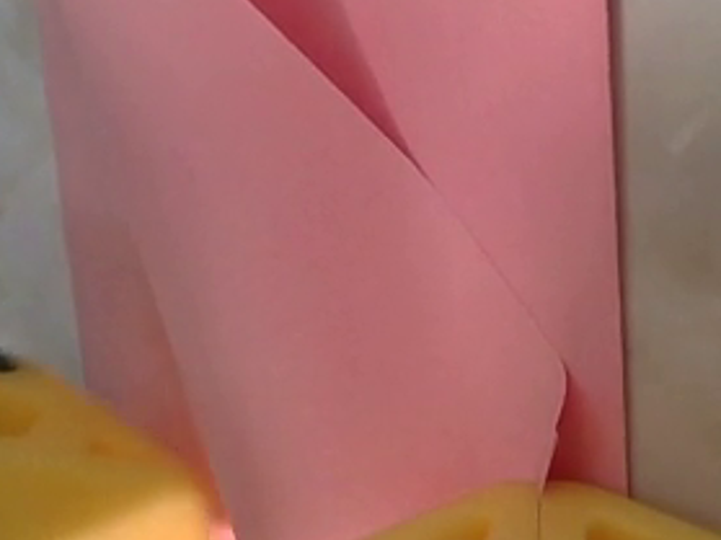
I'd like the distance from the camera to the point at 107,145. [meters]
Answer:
About 0.131 m from the camera.
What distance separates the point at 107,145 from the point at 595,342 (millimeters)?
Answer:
Approximately 72 mm.
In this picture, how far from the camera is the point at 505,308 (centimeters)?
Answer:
Approximately 8.8 cm.
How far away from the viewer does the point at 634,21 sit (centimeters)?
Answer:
Maybe 7.3 cm.
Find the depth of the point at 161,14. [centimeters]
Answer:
About 11.2 cm.
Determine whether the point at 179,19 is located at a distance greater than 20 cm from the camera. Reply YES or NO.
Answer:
NO
